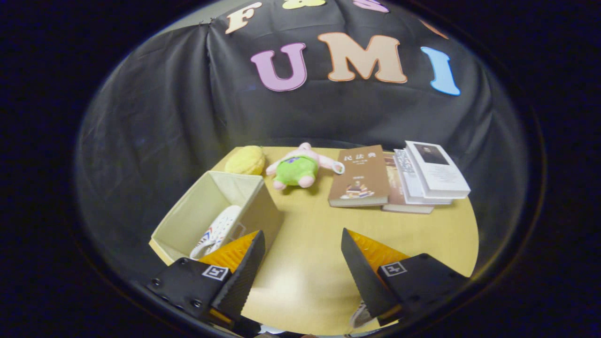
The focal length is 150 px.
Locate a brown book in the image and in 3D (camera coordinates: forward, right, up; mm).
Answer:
[360,178], at (434, 168, -11)

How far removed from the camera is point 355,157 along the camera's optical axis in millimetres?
537

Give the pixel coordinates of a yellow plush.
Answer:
(245, 160)

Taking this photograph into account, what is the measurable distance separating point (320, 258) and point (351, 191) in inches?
8.53

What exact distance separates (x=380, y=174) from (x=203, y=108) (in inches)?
40.37

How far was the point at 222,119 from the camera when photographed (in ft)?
2.86

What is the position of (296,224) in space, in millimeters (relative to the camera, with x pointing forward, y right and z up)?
(406, -20, -156)

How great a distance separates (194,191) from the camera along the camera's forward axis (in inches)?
13.01

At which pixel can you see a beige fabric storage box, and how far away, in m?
[206, 202], 0.370 m

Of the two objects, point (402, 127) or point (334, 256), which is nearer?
point (334, 256)

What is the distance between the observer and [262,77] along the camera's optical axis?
0.65m

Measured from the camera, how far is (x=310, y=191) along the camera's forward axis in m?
0.49

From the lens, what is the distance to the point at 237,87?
2.352 ft

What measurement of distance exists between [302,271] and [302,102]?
2.610ft

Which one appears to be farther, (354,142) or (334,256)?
(354,142)

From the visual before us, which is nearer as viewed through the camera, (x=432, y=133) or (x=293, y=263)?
(x=293, y=263)

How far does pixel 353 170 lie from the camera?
479 mm

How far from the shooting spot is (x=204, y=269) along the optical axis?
0.06 meters

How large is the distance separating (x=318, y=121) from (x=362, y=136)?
9.72 inches

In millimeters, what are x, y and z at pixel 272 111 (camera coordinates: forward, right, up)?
(787, -179, 406)
